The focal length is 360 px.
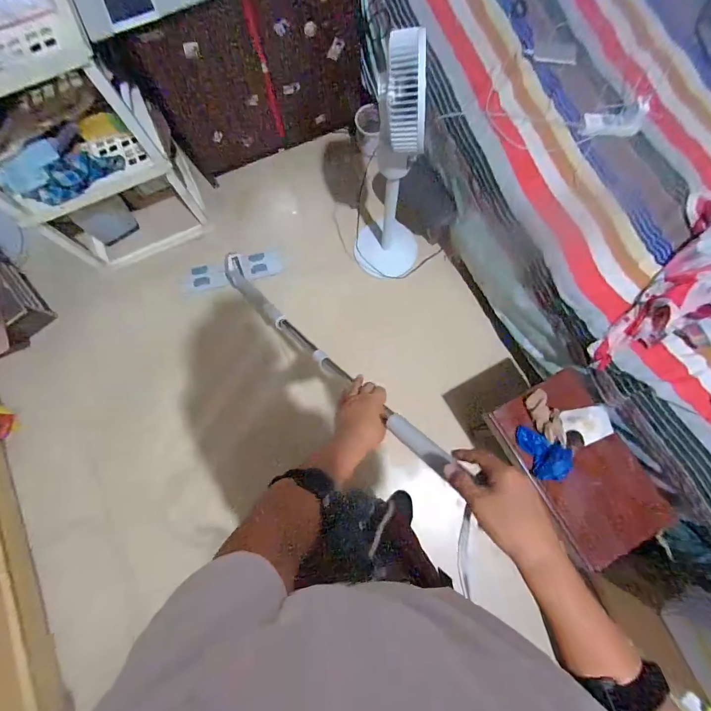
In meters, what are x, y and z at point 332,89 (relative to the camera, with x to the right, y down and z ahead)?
(-0.087, -1.004, 1.363)

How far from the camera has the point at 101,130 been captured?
118.1 centimetres

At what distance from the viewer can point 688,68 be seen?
1116 millimetres

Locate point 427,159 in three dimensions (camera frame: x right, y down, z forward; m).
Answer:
(0.251, -0.686, 1.265)

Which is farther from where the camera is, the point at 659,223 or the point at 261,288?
the point at 261,288

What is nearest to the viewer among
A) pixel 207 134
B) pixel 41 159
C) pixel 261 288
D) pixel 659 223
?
pixel 659 223

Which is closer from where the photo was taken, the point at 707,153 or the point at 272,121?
the point at 707,153

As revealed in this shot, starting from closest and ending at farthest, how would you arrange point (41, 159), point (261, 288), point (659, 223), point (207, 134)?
point (659, 223) → point (41, 159) → point (207, 134) → point (261, 288)

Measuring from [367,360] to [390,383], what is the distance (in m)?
0.170

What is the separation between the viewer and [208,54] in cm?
115.3

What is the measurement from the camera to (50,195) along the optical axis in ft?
3.666

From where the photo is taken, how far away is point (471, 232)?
4.138 ft

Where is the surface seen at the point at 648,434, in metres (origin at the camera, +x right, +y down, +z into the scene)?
(0.747, 0.201, 0.921)

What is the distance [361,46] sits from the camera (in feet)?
4.180

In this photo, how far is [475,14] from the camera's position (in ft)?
3.775

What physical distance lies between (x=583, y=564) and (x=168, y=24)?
1.955 m

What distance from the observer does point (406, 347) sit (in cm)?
175.2

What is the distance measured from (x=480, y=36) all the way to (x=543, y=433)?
1239 mm

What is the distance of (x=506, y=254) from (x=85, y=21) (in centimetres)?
128.6

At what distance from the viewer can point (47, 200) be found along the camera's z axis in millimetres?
1128

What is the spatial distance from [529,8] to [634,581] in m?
1.711

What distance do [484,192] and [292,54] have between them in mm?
831

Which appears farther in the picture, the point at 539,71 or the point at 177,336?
the point at 177,336
